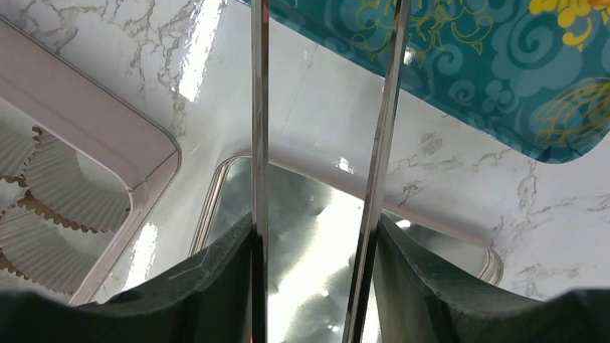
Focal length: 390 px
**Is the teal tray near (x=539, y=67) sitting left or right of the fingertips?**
Should be right.

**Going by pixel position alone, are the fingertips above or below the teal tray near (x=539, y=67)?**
The fingertips appear below the teal tray near (x=539, y=67) in the picture.

